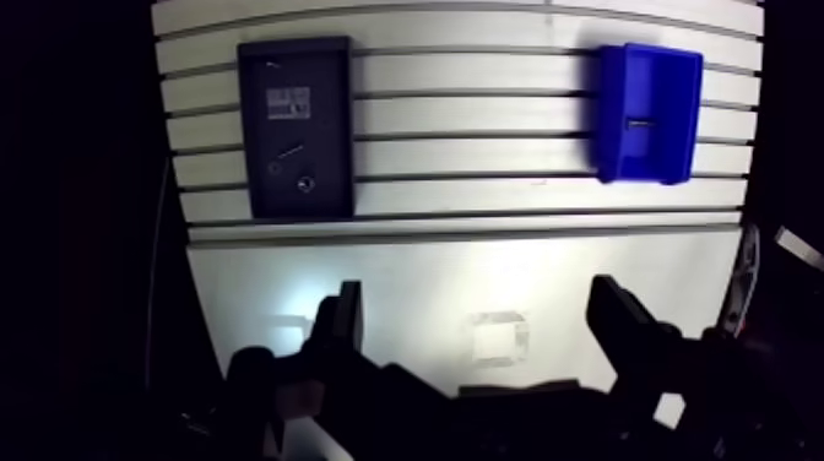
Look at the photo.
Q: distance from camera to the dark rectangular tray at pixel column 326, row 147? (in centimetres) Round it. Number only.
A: 54
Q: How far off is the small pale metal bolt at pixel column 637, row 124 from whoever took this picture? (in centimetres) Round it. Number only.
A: 51
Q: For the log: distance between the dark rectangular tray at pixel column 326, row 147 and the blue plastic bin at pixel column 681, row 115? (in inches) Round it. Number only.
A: 17
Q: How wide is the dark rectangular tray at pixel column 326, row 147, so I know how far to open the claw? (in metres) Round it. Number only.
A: 0.13
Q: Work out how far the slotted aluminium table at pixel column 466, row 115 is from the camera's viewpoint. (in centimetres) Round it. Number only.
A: 52
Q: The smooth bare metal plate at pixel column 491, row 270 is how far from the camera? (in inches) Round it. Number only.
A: 23
